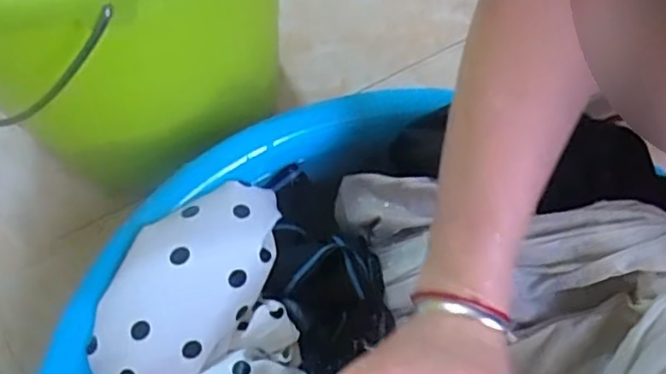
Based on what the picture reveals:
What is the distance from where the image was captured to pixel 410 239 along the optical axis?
440 millimetres

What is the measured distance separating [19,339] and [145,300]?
0.249m

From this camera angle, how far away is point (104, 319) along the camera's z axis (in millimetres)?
390

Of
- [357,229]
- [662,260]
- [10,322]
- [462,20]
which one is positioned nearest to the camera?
[662,260]

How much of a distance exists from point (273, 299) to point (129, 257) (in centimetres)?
9.4

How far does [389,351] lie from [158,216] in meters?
0.198

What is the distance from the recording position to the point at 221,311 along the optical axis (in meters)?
0.396

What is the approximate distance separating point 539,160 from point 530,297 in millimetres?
117

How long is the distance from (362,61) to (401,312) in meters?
0.334

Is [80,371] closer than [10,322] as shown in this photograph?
Yes

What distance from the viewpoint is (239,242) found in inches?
16.25

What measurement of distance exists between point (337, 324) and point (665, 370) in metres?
0.197

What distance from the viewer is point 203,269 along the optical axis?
39.9 centimetres

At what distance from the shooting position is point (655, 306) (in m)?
0.348

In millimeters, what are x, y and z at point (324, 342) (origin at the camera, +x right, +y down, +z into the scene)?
(-5, 104, 413)

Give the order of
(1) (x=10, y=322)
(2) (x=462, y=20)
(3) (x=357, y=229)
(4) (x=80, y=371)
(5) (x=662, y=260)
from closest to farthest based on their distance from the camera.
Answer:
(5) (x=662, y=260), (4) (x=80, y=371), (3) (x=357, y=229), (1) (x=10, y=322), (2) (x=462, y=20)

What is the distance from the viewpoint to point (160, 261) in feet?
1.299

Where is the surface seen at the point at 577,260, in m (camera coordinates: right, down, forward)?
(0.150, 0.046, 0.380)

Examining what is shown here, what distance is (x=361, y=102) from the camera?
47.1 cm

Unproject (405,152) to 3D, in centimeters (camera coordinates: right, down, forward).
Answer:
(5.1, -2.2, 44.8)

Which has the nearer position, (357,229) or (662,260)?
(662,260)

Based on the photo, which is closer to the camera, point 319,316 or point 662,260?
point 662,260

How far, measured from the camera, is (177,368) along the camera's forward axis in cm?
38.6
